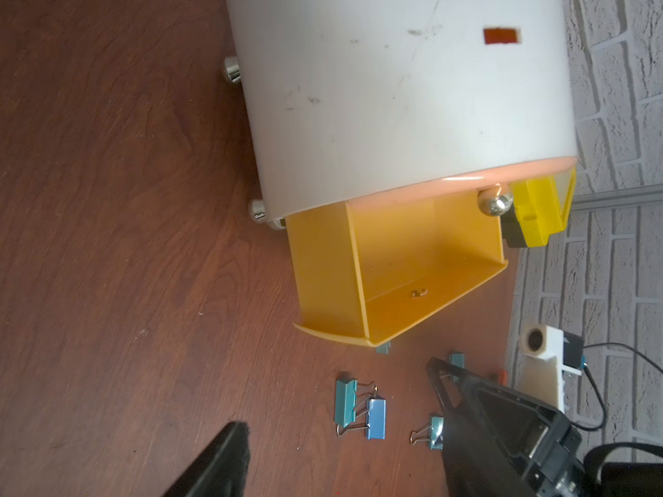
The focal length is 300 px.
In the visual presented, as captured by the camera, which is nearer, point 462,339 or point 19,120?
point 19,120

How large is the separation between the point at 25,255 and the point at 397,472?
512 mm

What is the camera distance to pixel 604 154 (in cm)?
63.3

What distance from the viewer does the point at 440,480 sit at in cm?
52.8

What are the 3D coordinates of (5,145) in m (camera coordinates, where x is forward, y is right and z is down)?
(0.210, -0.212, -0.063)

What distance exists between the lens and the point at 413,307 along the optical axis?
23.5 centimetres

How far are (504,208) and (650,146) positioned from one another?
67.7 cm

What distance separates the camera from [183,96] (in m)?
0.28

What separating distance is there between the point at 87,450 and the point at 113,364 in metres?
0.06

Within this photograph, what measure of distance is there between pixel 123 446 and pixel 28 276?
0.455 ft

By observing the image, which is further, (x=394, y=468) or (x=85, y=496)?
(x=394, y=468)

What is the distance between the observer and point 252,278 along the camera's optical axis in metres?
0.31

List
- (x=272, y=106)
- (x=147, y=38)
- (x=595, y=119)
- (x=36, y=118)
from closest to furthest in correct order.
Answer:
(x=272, y=106) → (x=36, y=118) → (x=147, y=38) → (x=595, y=119)

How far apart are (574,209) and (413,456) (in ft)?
2.42

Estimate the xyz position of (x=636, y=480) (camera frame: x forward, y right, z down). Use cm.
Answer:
(22.2, 25.0, 17.8)

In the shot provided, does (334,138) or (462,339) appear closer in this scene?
(334,138)

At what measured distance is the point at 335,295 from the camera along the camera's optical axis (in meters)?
0.19

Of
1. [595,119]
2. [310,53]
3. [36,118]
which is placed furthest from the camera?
[595,119]

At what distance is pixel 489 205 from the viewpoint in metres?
0.20

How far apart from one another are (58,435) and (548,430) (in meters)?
0.38

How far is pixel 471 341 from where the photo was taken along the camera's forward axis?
62.3cm

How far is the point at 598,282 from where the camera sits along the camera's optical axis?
68.2cm

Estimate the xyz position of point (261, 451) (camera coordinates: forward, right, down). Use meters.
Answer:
(0.316, -0.073, 0.202)
